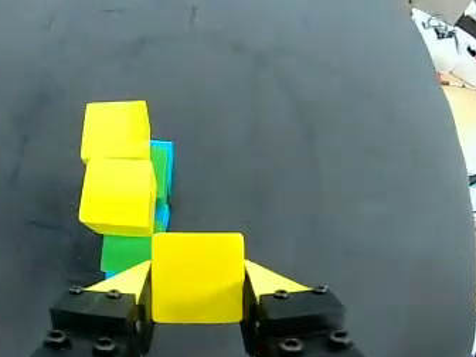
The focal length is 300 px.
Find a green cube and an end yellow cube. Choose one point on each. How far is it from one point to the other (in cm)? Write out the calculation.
Green cube: pixel (123, 252), depth ≈ 14.0 cm
End yellow cube: pixel (115, 128), depth ≈ 13.9 cm
Gap in the image plane ≈ 6.2 cm
Depth gap = 14.0 - 13.9 = 0.1 cm
Straight-line distance = sqrt(gap in the image plane^2 + depth gap^2) = sqrt(6.2^2 + 0.1^2) = 6.2 cm
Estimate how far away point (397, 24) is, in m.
0.338
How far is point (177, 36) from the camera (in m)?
0.284
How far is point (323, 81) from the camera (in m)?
0.274
